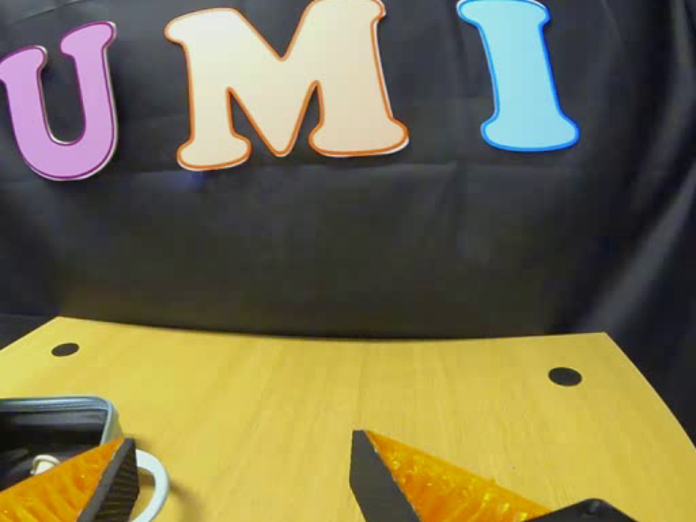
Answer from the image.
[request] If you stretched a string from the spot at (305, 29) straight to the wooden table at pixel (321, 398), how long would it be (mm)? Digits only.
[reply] 667
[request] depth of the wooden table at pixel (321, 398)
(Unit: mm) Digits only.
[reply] 604
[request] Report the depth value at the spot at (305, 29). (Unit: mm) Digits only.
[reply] 639
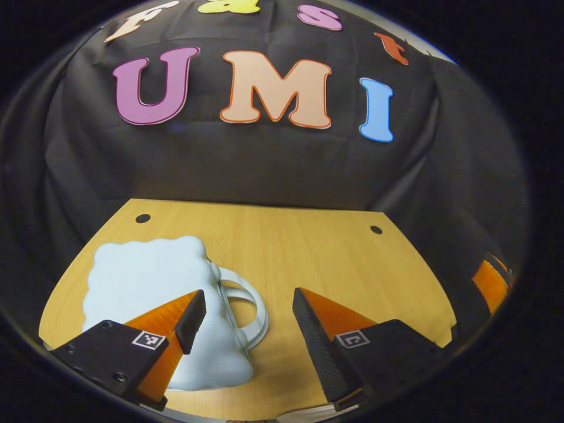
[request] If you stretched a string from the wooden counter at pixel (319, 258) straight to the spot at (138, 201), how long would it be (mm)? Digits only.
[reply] 686
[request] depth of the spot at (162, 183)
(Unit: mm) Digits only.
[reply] 548
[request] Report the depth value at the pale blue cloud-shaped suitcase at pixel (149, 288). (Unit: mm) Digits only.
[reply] 164
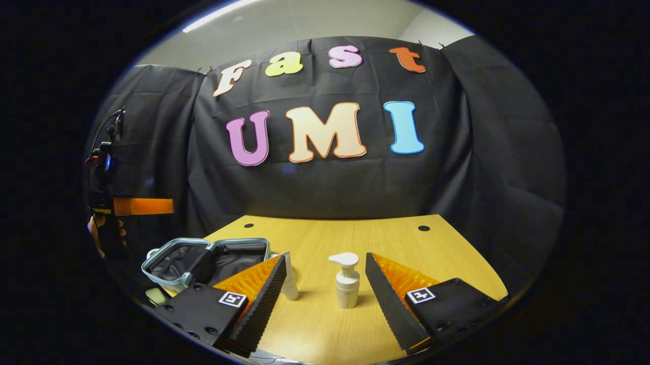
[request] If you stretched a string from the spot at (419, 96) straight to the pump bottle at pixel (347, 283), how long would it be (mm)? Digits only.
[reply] 993
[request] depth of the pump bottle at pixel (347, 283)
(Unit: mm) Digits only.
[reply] 251
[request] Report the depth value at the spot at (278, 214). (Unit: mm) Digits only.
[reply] 890
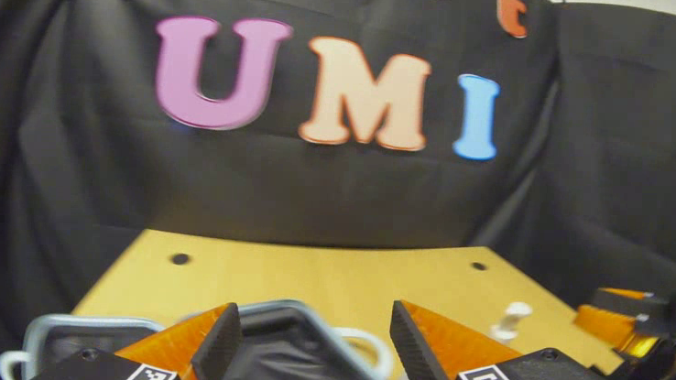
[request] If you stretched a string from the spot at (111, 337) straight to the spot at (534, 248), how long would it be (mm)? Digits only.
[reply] 1156
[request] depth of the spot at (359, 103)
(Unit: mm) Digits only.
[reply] 684
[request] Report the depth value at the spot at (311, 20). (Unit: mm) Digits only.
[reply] 590
